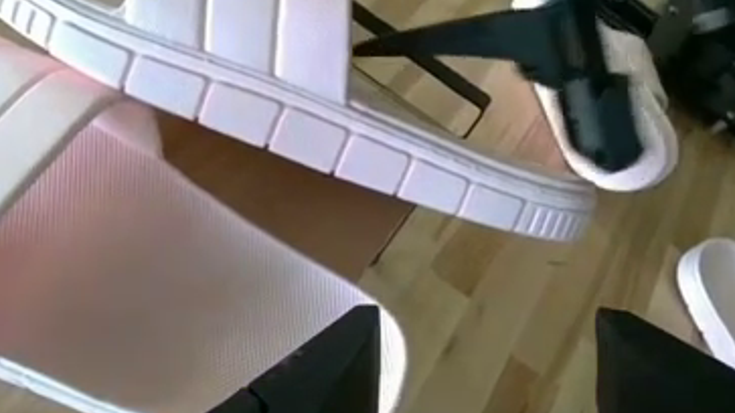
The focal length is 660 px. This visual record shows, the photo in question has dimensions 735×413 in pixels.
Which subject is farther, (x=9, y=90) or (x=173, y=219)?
(x=173, y=219)

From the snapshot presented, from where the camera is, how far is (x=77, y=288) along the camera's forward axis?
229mm

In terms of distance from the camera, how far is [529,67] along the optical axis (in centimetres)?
26.5

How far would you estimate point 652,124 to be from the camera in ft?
1.582

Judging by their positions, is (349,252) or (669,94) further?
(669,94)

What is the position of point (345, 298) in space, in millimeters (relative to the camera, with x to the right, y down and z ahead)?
(-8, 34, 247)

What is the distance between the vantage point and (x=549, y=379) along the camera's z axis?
45.3cm

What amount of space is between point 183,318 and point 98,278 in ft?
0.102

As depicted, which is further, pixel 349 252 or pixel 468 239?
pixel 468 239

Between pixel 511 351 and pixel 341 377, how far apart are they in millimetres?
402

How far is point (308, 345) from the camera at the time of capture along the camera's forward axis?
0.290 feet

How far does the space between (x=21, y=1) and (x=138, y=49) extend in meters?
0.038

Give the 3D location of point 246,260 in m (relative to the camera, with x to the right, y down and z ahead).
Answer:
(-0.044, 0.020, 0.249)

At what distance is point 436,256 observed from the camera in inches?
18.80

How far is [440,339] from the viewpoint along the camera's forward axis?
0.444 m

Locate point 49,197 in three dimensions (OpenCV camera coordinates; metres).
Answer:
(-0.106, -0.003, 0.232)

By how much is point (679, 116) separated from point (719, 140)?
0.053m

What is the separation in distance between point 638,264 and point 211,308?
410 mm

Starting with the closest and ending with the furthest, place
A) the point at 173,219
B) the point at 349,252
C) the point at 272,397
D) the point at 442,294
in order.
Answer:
the point at 272,397 < the point at 173,219 < the point at 349,252 < the point at 442,294

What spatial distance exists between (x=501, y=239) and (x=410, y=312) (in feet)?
0.343

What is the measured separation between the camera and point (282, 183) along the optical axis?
29.3 cm

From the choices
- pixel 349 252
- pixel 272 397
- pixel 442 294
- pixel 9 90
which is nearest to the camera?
pixel 272 397

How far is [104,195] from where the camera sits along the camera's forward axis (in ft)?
0.788
